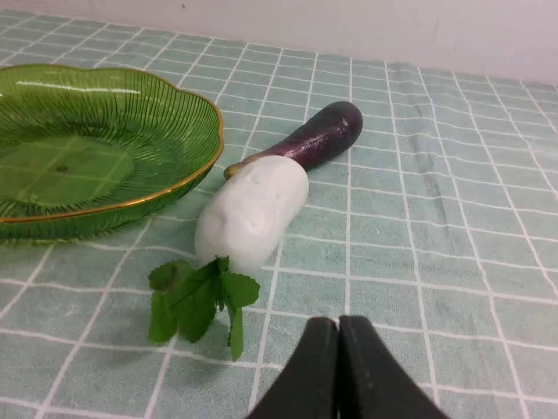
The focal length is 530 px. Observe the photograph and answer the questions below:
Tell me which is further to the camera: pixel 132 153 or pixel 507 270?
pixel 132 153

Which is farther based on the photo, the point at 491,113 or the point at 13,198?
the point at 491,113

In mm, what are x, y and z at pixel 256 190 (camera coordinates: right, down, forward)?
(-14, -12, 329)

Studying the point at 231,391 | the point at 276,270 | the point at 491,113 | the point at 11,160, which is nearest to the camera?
the point at 231,391

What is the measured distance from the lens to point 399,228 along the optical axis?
1.323 ft

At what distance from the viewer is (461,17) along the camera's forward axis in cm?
70.3

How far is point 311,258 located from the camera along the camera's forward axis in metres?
0.367

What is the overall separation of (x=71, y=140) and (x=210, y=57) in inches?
10.69

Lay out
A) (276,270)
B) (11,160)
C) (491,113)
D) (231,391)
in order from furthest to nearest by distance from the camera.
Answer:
(491,113) → (11,160) → (276,270) → (231,391)

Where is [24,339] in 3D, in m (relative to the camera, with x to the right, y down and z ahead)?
(-0.135, 0.069, 0.292)

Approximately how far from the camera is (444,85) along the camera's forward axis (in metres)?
0.687

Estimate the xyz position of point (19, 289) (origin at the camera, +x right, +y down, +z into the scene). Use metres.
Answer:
(-0.152, 0.047, 0.324)

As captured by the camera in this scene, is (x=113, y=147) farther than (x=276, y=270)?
Yes

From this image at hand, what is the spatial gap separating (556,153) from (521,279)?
0.241 metres

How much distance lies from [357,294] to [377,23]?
502 millimetres

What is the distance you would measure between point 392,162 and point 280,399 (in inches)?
17.10

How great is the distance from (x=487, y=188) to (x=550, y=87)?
1.146 feet

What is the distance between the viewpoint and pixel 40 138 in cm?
47.2

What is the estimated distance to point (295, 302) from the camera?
12.96 inches

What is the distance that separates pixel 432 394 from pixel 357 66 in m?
0.531

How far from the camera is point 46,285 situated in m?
0.328

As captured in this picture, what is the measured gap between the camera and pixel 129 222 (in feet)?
1.259

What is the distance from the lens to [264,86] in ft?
2.069
